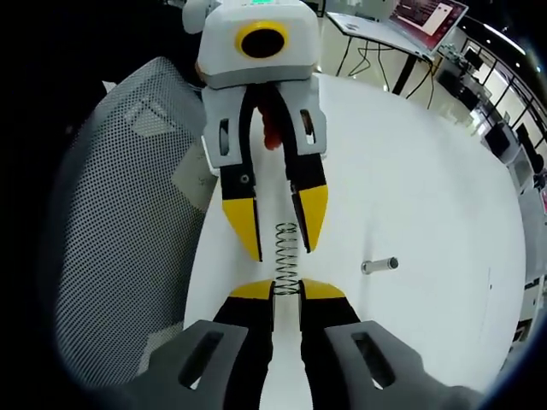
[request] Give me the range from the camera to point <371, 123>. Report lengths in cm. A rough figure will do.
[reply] 29 cm or so.
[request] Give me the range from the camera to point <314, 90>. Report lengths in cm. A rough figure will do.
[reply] 11 cm or so.
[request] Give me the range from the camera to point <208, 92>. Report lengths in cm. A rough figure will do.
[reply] 10 cm or so.
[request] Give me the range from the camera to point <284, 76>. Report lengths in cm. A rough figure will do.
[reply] 10 cm or so.
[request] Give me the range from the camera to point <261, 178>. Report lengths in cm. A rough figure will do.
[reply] 24 cm or so.
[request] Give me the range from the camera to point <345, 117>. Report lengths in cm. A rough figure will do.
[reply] 29 cm or so.
